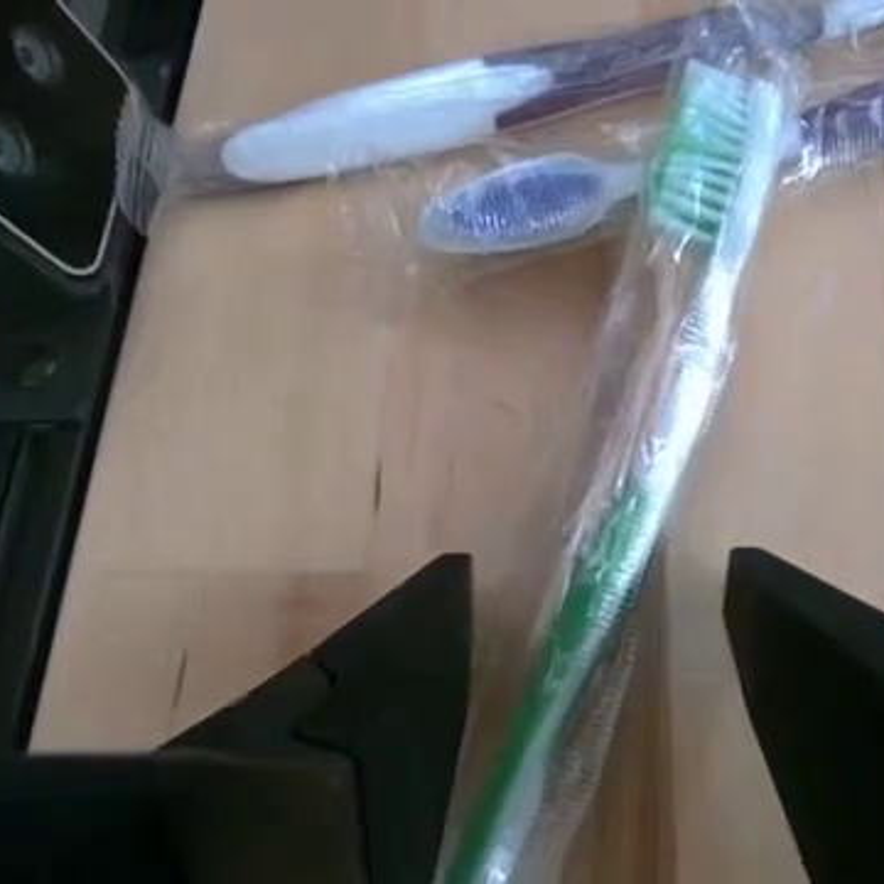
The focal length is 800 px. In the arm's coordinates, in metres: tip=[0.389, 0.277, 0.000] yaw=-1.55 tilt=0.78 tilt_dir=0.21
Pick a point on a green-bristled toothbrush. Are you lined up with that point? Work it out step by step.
Green-bristled toothbrush: pixel (644, 438)
Going straight down, the gripper lands at: (614, 575)
Offset right in the picture ≈ 0.005 m
Offset up in the picture ≈ 0.019 m
Picture right, in the arm's axes = (cos(yaw), sin(yaw)) = (cos(-1.55), sin(-1.55)) = (0.021, -1.000)
Picture up, in the arm's axes = (-sin(yaw), cos(yaw)) = (1.000, 0.021)
Move = offset right × picture right + offset up × picture up = 0.005 × (0.021, -1.000) + 0.019 × (1.000, 0.021) = (0.019, -0.005) m
New position = tip + move = (0.389, 0.277) + (0.019, -0.005) = (0.408, 0.272) m
Distance to move = √(0.019² + (-0.005)²) = 0.01965 m
Lined up (within 0.02 m)? 0.01965 < 0.02, so yes
